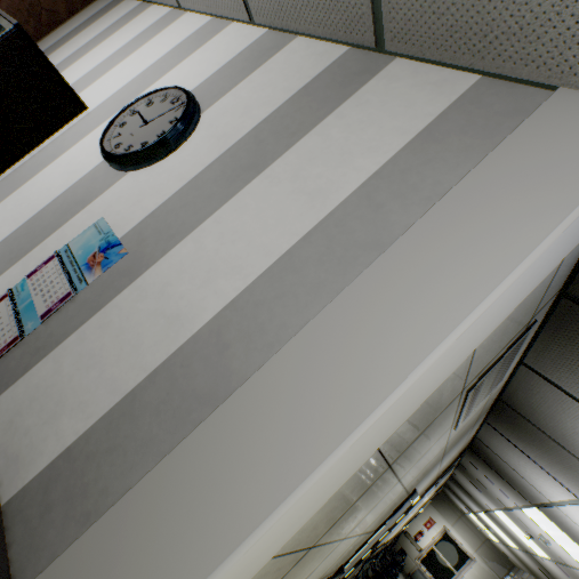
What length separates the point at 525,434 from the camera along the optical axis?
12.1 feet

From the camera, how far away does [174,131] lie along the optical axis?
1.69 m

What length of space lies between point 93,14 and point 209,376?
4.32 metres

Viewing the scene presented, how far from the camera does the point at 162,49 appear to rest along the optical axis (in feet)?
7.99

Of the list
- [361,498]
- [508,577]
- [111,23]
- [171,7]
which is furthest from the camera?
[508,577]

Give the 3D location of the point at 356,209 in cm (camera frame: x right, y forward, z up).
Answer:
(22, 123, 27)

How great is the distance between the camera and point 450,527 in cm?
1536

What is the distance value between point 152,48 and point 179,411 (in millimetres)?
2654

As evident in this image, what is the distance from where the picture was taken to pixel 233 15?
2.22 m

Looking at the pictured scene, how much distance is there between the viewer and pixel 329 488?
3.28ft

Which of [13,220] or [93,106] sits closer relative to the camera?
[13,220]

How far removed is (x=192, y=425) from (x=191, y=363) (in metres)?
0.18

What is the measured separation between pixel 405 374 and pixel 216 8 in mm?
2622

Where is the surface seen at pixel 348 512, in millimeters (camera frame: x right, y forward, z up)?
(266, 1771, -1023)

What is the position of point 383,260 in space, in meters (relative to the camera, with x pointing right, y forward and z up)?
(0.26, 1.07, 0.08)

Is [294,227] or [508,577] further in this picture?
[508,577]

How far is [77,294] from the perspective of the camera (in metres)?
1.42

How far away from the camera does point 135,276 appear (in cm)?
138

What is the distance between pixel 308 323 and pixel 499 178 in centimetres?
69

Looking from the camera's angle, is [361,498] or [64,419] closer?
[64,419]

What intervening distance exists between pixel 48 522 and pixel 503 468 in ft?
19.2

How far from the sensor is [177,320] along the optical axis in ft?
3.99

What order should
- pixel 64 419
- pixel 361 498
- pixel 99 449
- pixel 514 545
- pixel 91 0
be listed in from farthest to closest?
pixel 514 545, pixel 91 0, pixel 361 498, pixel 64 419, pixel 99 449
